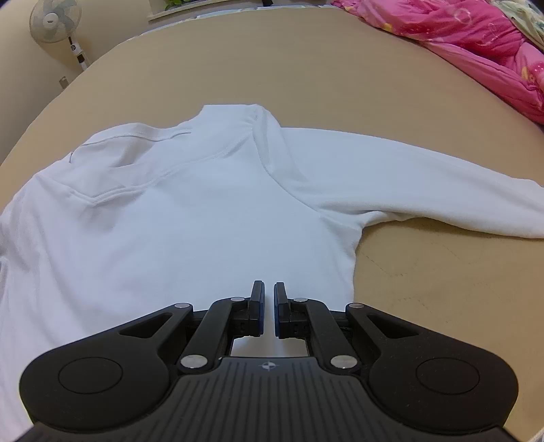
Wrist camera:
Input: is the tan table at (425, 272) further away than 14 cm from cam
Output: Yes
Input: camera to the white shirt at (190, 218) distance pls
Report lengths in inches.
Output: 7 in
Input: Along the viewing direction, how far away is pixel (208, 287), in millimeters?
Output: 156 mm
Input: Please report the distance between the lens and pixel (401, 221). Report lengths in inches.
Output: 8 in
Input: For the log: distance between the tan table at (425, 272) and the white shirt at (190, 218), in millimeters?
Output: 194 mm
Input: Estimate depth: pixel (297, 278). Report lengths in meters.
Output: 0.15 m
